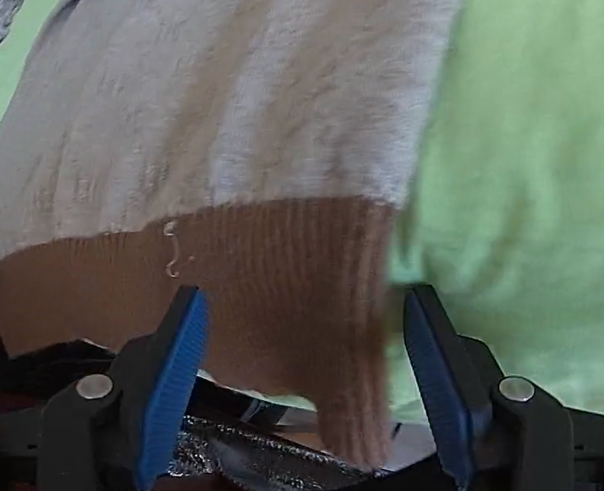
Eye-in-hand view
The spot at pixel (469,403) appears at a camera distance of 7.5 cm.
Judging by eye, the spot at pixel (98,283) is 22.0 cm from the camera.
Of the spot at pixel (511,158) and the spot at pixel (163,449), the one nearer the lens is the spot at pixel (163,449).
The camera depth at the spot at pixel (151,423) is 7.6 cm.
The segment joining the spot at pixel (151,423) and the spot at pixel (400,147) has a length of 8.2 cm.
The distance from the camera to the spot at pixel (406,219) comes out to 11.4 cm.
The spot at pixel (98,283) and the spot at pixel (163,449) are 16.0 cm apart.
